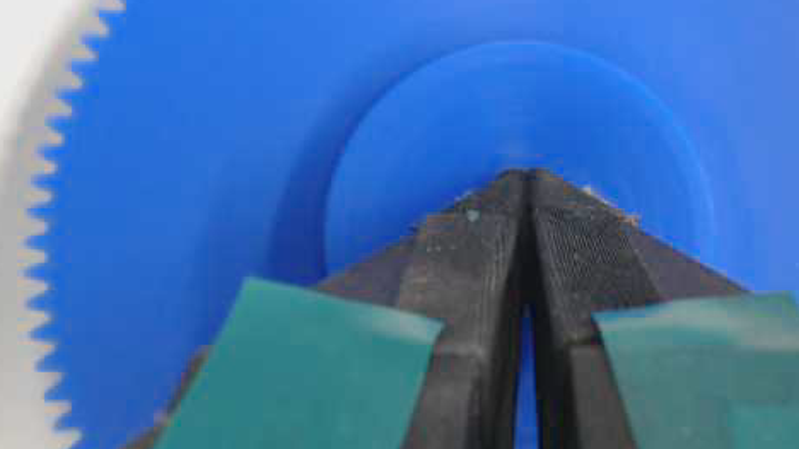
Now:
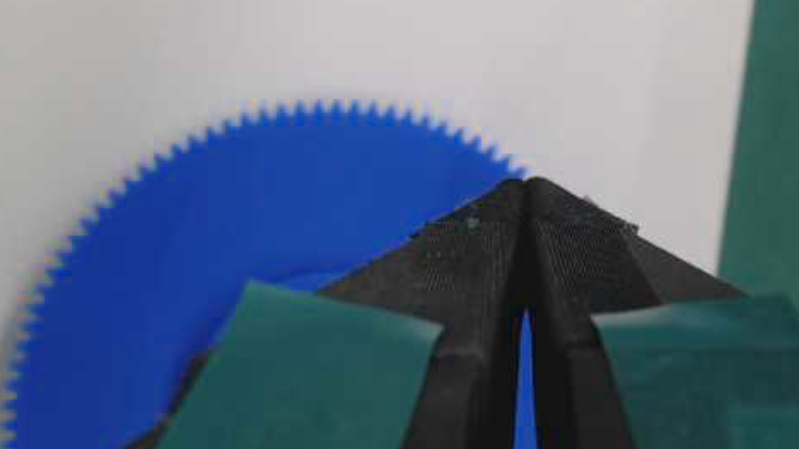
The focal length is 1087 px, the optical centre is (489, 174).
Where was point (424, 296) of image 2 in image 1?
on the gripper
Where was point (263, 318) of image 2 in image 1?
on the gripper
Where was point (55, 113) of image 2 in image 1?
out of view
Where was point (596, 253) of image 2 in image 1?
on the gripper
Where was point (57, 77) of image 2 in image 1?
out of view
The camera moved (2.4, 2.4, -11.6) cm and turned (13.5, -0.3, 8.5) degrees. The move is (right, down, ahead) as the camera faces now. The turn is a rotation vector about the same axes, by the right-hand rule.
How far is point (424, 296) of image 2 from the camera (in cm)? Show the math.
Match in image 1: it moves with the camera, so can't triangulate
Depth ≈ 10.1 cm
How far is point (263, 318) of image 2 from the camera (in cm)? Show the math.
Match in image 1: it moves with the camera, so can't triangulate
Depth ≈ 8.5 cm
